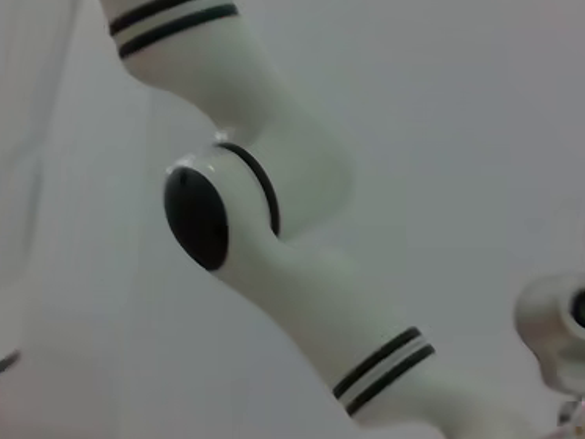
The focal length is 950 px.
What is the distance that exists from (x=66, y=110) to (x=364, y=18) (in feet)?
2.23

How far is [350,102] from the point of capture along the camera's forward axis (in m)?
0.79

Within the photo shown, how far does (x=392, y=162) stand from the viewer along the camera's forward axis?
2.582 feet

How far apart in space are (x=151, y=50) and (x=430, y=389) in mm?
205

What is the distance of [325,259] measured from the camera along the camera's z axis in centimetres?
45.1

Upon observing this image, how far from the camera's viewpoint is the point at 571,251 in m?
0.78

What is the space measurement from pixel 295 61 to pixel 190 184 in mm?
366

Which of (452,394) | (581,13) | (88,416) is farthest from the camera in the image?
(88,416)

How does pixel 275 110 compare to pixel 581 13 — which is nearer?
pixel 275 110

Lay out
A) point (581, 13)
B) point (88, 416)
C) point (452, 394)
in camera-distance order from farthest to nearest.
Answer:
point (88, 416), point (581, 13), point (452, 394)

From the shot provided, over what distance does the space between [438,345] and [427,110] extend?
0.642ft

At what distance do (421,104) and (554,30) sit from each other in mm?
121

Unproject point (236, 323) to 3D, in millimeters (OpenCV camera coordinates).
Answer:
(-47, 86, 784)

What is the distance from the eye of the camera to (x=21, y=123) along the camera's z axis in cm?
32.4

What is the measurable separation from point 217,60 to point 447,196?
0.37 meters

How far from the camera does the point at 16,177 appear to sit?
0.33 meters

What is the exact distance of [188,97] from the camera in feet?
1.54

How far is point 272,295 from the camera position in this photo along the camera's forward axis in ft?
1.47

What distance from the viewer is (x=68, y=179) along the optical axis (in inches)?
53.69

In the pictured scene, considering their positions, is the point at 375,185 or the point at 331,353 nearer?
the point at 331,353

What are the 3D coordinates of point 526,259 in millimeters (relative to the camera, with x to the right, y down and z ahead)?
(193, 33, 780)

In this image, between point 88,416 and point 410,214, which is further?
point 88,416

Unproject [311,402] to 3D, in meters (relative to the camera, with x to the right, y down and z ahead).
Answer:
(0.016, 0.151, 0.780)
